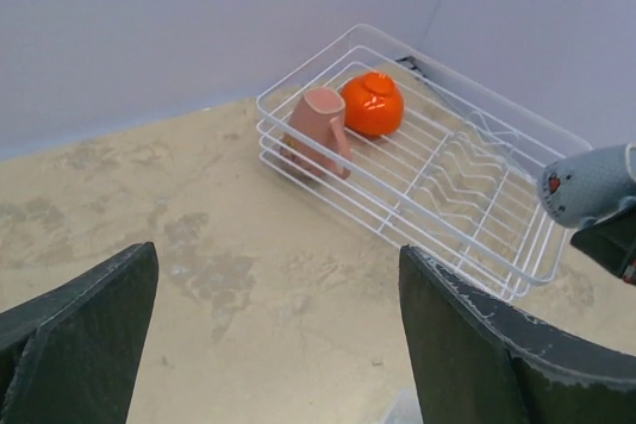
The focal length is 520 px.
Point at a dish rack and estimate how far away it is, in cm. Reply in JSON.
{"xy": [457, 180], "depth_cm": 80.0}
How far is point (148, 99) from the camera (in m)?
0.730
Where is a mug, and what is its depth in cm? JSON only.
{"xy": [598, 182], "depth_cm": 46.3}
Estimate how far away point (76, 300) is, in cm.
9.8
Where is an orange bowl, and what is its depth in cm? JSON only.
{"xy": [373, 104], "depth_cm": 76.9}
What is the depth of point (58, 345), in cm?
8.8
